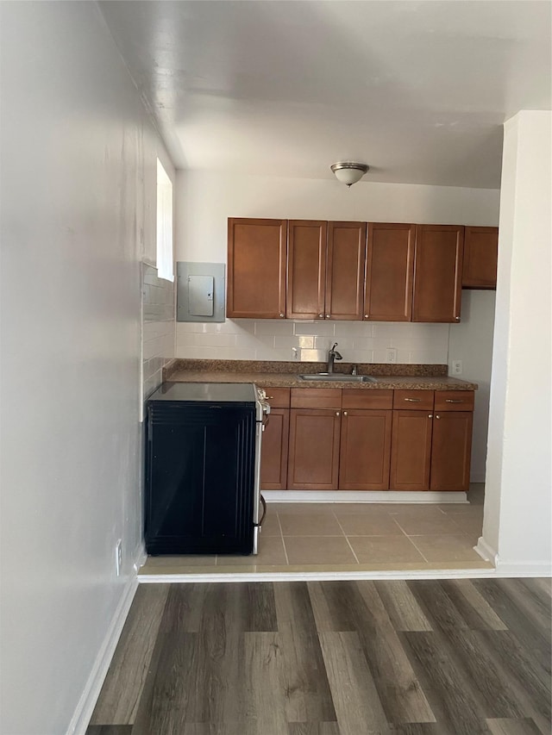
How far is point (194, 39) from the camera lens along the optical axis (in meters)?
2.27

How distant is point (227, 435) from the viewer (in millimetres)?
3125

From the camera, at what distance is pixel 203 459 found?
3131mm

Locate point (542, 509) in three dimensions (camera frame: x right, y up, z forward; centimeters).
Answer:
(145, -77, 313)

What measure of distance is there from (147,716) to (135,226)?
2044 millimetres

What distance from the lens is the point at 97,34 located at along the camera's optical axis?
6.67 ft

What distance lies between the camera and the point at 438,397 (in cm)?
411

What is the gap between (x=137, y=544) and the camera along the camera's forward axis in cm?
302

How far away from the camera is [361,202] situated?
4523 millimetres

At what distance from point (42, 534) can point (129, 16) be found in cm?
182

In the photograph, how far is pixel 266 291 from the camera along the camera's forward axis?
13.8ft

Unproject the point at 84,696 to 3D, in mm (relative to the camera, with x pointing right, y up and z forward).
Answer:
(-643, -1108, 1944)

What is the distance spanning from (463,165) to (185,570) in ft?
10.3

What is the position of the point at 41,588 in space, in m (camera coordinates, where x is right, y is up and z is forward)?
(-0.62, -0.58, 1.52)

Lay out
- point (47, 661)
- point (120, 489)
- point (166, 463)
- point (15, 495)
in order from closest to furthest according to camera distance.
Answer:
point (15, 495), point (47, 661), point (120, 489), point (166, 463)

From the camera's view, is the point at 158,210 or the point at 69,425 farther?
the point at 158,210

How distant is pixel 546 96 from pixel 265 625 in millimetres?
2785

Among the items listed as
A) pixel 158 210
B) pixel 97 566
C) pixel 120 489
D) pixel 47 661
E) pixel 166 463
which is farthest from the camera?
pixel 158 210

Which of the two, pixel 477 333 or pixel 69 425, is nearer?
pixel 69 425

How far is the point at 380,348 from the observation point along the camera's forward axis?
4.64 metres

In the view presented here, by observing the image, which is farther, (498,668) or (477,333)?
(477,333)

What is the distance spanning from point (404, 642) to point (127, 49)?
2732 millimetres

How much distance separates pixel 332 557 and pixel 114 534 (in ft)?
4.36
